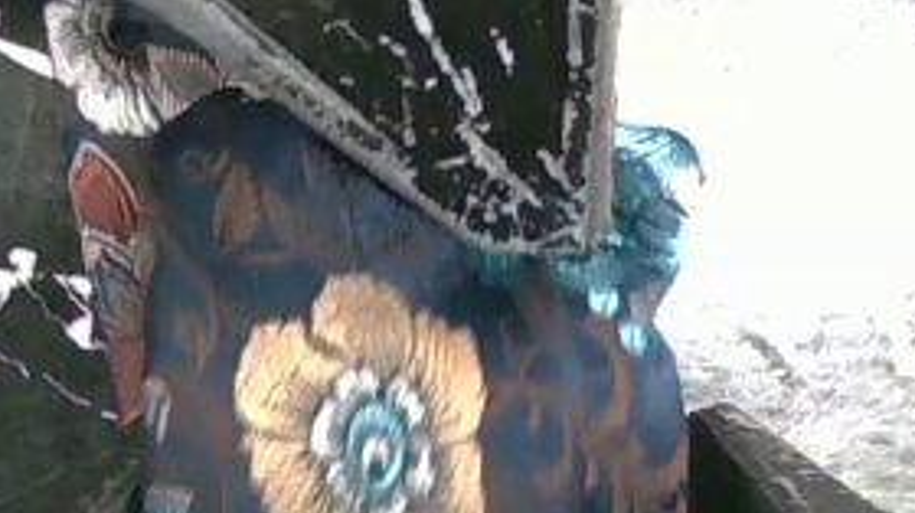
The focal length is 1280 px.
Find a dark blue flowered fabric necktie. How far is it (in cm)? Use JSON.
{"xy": [413, 508], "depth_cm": 11.5}
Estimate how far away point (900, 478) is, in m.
0.164
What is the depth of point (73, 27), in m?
0.128
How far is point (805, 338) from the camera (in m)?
0.163
